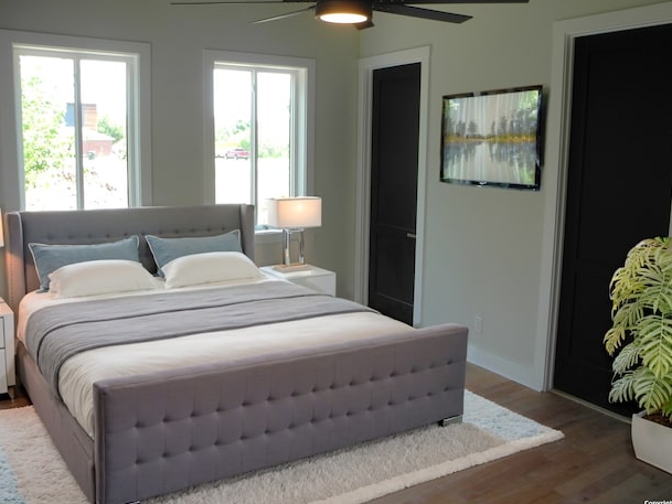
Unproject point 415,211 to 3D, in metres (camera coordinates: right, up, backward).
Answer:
(0.64, 0.33, -5.38)

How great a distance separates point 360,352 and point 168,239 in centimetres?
214

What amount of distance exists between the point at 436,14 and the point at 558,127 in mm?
1535

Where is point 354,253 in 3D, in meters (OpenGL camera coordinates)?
(0.17, -0.01, -6.00)

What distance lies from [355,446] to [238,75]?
3.19 m

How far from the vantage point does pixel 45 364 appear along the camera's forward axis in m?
3.40

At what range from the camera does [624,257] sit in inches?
150

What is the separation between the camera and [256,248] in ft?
18.1

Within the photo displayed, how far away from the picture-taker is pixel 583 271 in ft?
13.4

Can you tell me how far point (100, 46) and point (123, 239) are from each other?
4.38ft

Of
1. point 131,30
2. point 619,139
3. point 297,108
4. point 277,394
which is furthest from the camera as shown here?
point 297,108

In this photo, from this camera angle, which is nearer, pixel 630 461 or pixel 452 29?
pixel 630 461

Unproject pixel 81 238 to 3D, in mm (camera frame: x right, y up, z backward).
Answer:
(-1760, 92, -4660)

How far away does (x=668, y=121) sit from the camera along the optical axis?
3.53 metres

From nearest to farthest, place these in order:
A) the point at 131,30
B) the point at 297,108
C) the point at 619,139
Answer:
the point at 619,139, the point at 131,30, the point at 297,108

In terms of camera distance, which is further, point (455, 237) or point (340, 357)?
point (455, 237)

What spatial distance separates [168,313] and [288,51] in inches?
103

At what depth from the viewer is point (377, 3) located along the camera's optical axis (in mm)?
2738

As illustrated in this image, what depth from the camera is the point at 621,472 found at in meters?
3.25

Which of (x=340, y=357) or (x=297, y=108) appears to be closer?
(x=340, y=357)

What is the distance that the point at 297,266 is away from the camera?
17.7 feet

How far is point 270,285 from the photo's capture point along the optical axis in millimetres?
4552

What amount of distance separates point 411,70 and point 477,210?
52.6 inches
